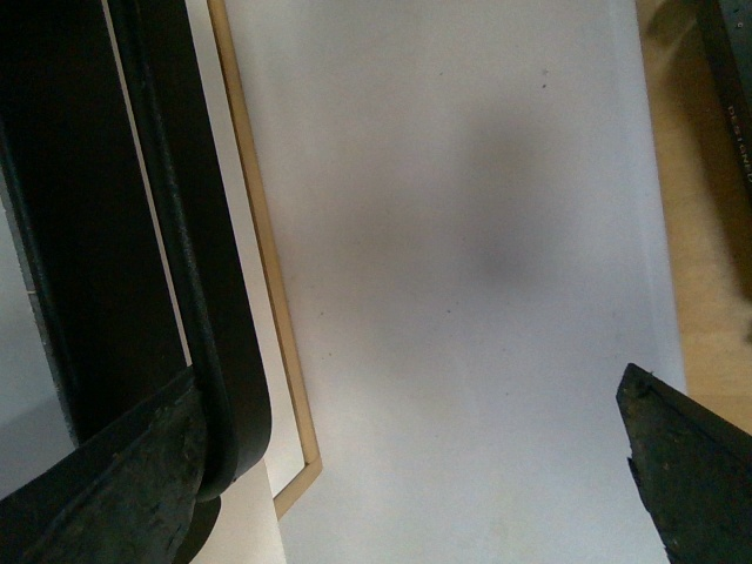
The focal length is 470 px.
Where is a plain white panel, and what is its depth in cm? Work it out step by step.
Position in the image: (447, 235)
Endpoints: (288, 298), (668, 258)
Apparent size = √((668 - 288)² + (298 - 258)²) = 382 px
Actual size ≈ 21.0 cm
Depth = focal length · actual size / apparent size = 470 · 21.0 / 382 = 25.8 cm
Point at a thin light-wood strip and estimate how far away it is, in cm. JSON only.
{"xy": [264, 235], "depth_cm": 29.3}
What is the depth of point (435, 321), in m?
0.26
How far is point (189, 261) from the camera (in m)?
0.09
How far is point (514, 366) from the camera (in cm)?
25.1
